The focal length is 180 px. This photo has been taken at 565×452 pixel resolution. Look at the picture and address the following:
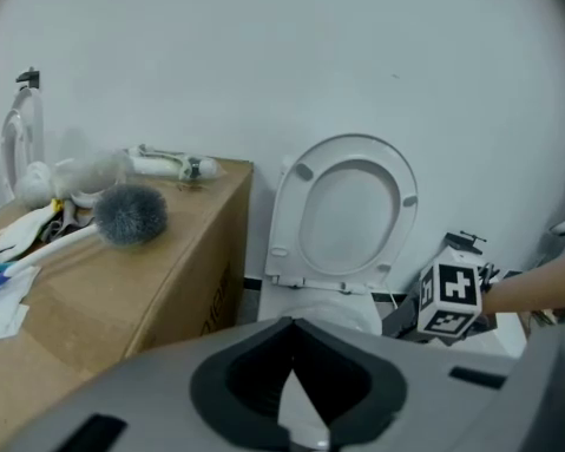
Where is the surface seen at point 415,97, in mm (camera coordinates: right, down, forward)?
(428, -429, 422)

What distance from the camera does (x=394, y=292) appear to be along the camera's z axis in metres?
0.909

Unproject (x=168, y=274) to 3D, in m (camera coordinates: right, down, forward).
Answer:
(-0.129, 0.053, 0.179)

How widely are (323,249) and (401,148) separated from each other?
1.496ft

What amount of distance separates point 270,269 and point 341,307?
252 mm

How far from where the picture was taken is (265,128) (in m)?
0.512

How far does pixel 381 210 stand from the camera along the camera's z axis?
395 millimetres

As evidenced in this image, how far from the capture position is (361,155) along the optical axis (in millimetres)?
336

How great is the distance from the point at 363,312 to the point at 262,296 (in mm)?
307

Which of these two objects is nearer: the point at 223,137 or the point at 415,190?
the point at 415,190

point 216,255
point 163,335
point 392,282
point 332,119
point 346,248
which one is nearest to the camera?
point 163,335

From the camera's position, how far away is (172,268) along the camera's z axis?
18.8 cm

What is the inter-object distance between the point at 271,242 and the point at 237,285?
0.309 metres

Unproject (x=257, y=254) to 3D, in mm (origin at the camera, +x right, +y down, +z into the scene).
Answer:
(-108, 123, 764)

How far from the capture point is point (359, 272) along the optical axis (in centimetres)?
46.8

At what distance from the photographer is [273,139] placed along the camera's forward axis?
1.740ft

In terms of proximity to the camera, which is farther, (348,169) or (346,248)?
(346,248)

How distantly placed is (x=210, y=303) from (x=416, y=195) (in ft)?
1.746

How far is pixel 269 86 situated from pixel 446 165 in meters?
0.710

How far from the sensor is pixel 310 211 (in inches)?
15.73

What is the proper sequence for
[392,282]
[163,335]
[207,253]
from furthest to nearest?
[392,282], [207,253], [163,335]

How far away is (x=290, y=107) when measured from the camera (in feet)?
1.571

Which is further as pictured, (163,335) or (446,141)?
(446,141)
